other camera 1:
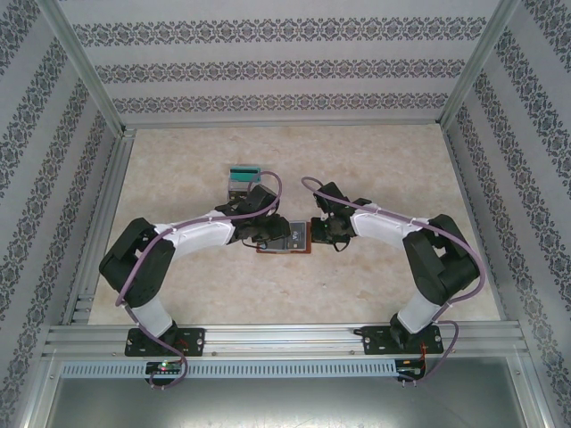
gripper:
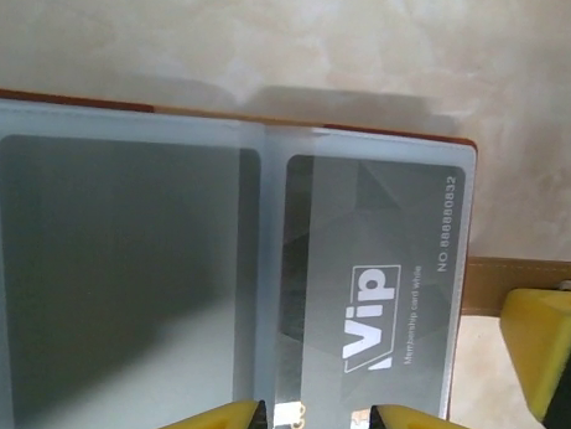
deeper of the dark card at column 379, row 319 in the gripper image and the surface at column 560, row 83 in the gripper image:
The surface at column 560, row 83 in the gripper image
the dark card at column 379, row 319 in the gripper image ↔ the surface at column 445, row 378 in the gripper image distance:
3.3 cm
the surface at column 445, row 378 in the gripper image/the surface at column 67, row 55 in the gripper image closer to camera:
The surface at column 67, row 55 in the gripper image
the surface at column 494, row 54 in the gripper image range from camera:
17.0 cm
